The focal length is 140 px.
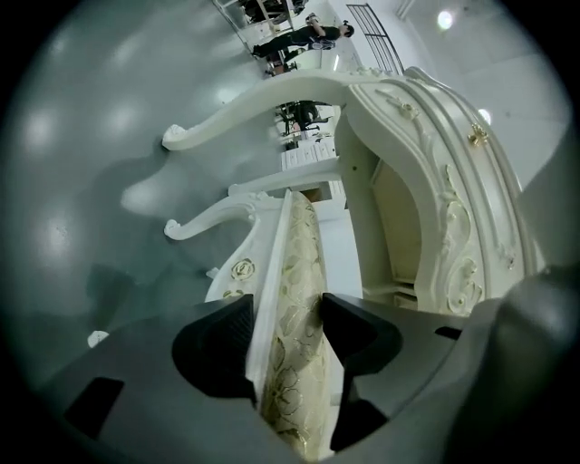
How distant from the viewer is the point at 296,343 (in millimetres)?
75

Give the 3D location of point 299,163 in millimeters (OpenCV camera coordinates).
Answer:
(147, -943, 1813)

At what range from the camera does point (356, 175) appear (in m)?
0.43

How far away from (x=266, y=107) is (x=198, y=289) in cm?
58.9

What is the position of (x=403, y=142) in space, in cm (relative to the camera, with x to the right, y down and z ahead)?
(12.5, -9.6, 10.8)

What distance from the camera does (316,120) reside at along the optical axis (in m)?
2.30

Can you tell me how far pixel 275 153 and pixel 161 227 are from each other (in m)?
1.60

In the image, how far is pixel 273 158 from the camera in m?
1.49

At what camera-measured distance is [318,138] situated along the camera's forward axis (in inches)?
99.28

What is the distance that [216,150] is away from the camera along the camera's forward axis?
0.57m

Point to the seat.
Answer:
(304,244)

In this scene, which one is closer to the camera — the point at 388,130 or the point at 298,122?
the point at 388,130

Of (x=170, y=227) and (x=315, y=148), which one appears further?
(x=315, y=148)

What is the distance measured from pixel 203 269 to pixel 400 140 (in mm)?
614

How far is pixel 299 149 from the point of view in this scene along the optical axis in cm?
193.1

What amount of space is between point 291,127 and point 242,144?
2.34m

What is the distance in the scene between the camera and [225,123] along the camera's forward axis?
0.27 meters

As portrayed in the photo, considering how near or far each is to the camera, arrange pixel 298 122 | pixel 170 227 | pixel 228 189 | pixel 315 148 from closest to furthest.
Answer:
pixel 170 227
pixel 228 189
pixel 315 148
pixel 298 122
